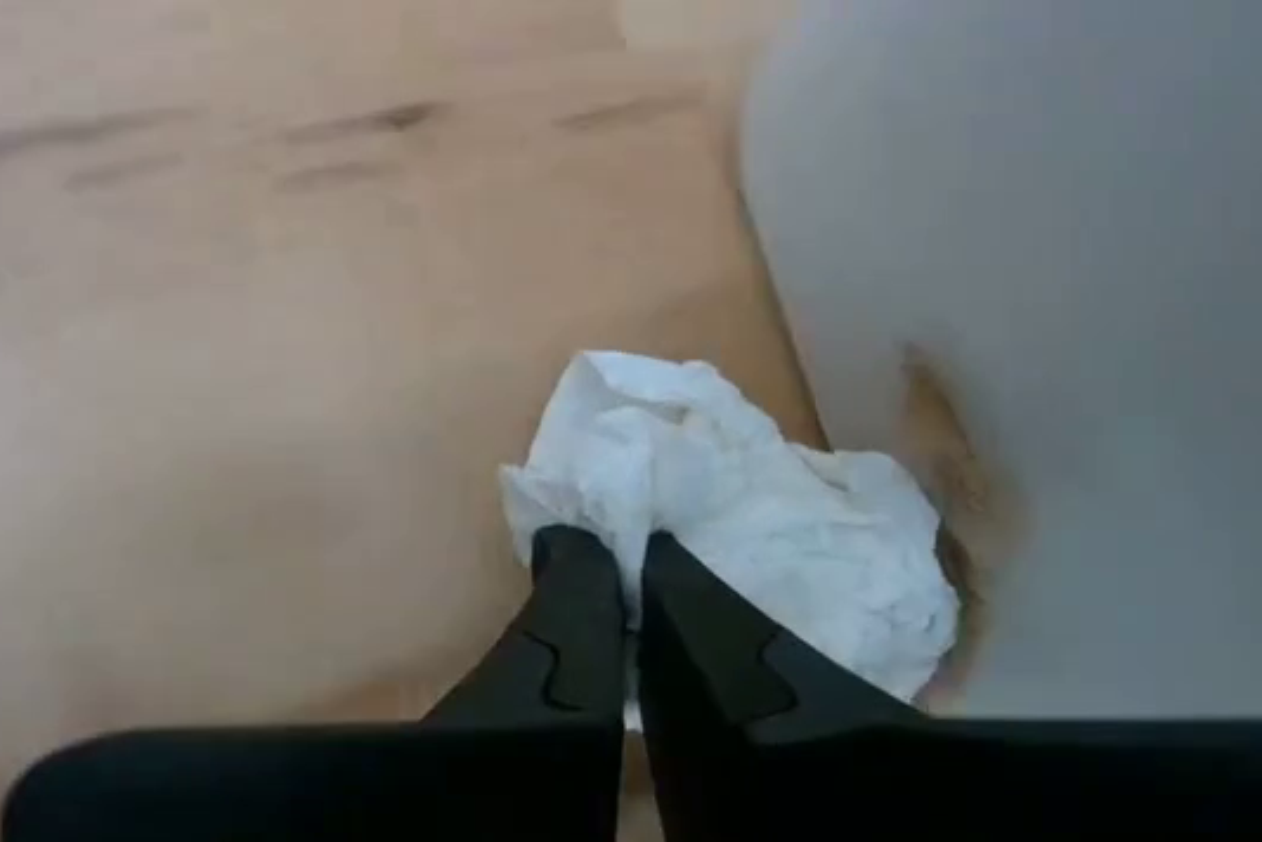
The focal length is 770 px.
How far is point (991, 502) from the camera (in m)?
0.116
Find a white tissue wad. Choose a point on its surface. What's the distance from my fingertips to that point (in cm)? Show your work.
Where the fingertips would meet: at (627, 567), depth ≈ 11.0 cm
White tissue wad: at (622, 462), depth ≈ 11.0 cm
Ahead = object depth - fingertip depth = 11.0 - 11.0 = 0.0 cm
Right of the fingertips ≈ -0.1 cm
Down from the fingertips ≈ -1.5 cm
Total distance = √(ahead² + right² + down²) = √(0.0² + (-0.1)² + (-1.5)²) = 1.5 cm
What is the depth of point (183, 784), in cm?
3.5
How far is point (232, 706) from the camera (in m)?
0.103
